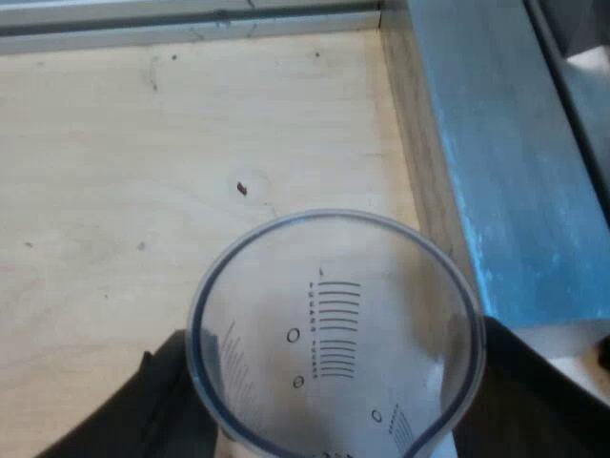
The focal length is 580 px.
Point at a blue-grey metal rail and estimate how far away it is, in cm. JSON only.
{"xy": [496, 162], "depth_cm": 21.1}
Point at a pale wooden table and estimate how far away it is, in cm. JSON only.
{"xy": [114, 143], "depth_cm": 27.3}
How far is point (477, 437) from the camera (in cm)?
9.8
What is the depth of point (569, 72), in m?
0.231
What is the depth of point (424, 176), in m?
0.241
